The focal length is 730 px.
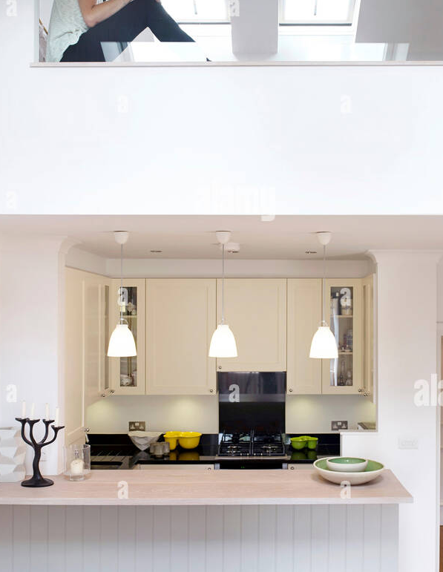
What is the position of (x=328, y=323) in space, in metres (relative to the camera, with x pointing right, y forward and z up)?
(0.90, 6.13, -0.31)

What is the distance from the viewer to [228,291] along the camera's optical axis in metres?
6.17

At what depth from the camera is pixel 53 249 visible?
4.21 meters

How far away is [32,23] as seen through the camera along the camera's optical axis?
3.09 metres

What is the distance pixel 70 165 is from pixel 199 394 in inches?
136

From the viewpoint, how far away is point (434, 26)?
3089mm

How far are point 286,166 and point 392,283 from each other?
229cm

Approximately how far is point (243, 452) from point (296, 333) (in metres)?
1.11

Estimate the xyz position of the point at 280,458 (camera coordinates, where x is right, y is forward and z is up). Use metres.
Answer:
(0.48, 6.01, -1.40)

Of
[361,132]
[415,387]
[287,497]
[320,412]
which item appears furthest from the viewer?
[320,412]

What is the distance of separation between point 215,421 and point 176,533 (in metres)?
2.43

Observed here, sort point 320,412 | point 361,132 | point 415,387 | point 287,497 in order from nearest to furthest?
point 361,132 < point 287,497 < point 415,387 < point 320,412

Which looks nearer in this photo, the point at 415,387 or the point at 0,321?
the point at 0,321

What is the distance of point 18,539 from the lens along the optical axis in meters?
4.13

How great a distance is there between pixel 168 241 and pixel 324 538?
6.51 feet

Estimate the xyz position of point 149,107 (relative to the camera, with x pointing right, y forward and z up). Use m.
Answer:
(-0.31, 3.12, 0.78)

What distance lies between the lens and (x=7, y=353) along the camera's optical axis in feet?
13.8

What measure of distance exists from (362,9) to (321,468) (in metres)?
2.48

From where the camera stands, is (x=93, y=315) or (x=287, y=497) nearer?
(x=287, y=497)

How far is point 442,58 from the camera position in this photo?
10.1ft

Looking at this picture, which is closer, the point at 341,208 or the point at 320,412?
the point at 341,208

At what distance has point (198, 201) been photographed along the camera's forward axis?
312 cm

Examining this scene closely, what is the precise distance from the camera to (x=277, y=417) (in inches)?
253
